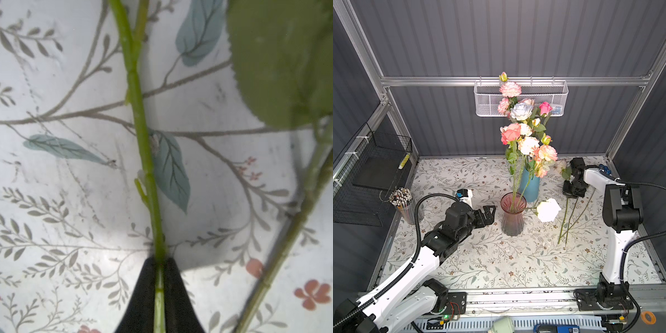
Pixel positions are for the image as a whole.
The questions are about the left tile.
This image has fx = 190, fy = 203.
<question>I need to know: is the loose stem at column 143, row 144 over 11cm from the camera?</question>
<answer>nope</answer>
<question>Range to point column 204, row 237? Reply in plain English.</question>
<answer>The distance between the lens and point column 204, row 237 is 8.7cm.</answer>
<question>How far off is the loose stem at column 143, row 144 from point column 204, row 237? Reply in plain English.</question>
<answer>The distance separating point column 204, row 237 and the loose stem at column 143, row 144 is roughly 4.8cm.</answer>
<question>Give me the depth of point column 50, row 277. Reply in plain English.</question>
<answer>In camera coordinates, point column 50, row 277 has a depth of 10.4cm.</answer>
